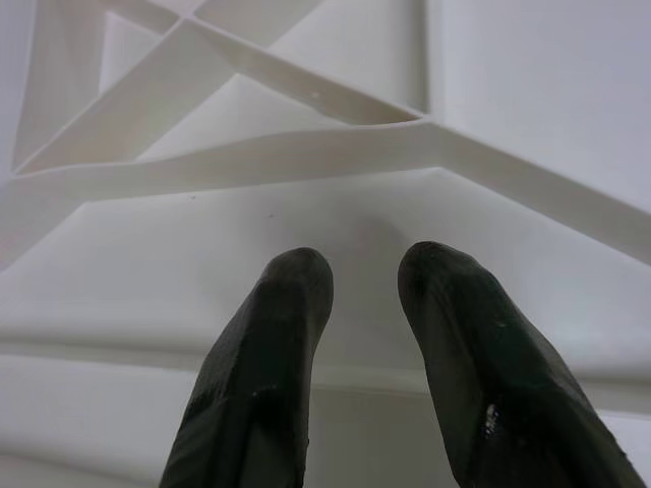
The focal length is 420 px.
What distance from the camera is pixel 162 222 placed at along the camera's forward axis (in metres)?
0.149

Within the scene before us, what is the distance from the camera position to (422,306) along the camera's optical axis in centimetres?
8.6

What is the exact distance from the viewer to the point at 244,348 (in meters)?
0.063

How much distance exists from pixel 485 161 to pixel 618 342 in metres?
0.057

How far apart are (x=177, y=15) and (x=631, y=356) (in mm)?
177

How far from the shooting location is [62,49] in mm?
173

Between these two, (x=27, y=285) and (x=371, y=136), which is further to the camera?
(x=27, y=285)

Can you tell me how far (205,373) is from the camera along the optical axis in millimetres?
64

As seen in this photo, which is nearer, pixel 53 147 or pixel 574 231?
pixel 574 231

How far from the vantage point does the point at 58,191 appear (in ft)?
0.518

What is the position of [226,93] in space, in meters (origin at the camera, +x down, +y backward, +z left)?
(-0.053, -0.147, 0.038)

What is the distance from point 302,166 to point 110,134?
0.078 metres

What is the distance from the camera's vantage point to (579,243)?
12.4 cm

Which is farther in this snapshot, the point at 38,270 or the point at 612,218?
the point at 38,270

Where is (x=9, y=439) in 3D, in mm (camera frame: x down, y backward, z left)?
(63, -133, 104)

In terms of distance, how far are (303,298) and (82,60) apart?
157 millimetres

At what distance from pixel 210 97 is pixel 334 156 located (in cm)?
5.5

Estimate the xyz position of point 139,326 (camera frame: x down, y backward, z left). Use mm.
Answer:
(28, -137, 64)

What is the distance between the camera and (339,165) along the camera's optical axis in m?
0.135

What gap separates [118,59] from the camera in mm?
159
